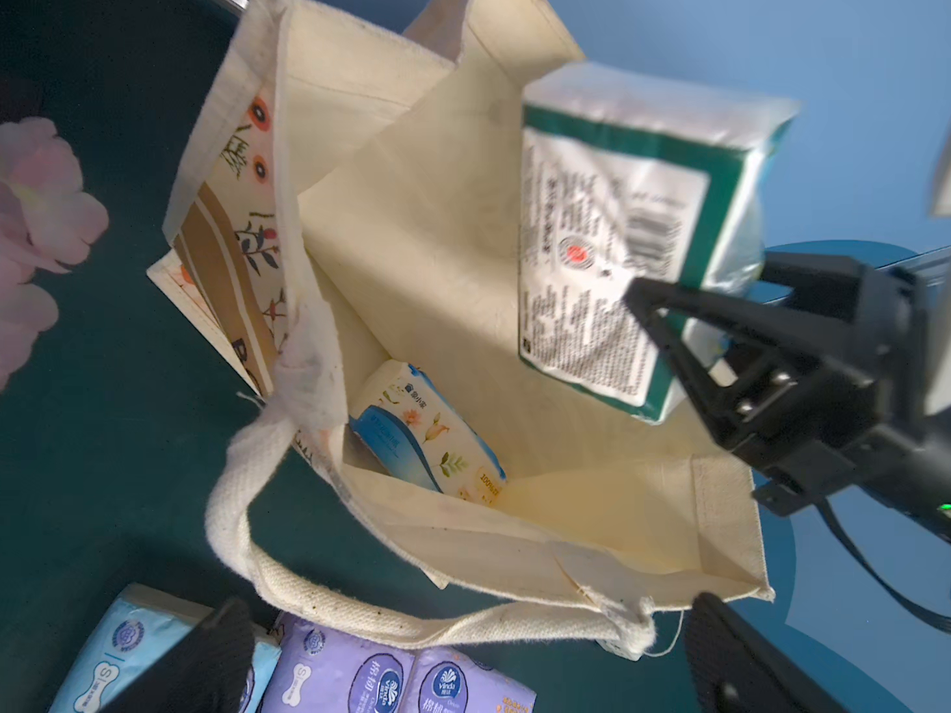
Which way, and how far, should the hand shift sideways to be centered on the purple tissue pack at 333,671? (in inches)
left by 3.8 in
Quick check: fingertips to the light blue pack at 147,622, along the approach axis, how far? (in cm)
about 9.1 cm
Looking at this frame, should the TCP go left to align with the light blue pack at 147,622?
yes
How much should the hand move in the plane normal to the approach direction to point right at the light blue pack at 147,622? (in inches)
left by 7.3 in, down by 6.3 in
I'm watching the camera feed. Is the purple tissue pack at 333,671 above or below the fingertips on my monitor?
below
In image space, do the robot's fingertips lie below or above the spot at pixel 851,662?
above
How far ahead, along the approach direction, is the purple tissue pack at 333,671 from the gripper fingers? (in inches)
about 4.2 in
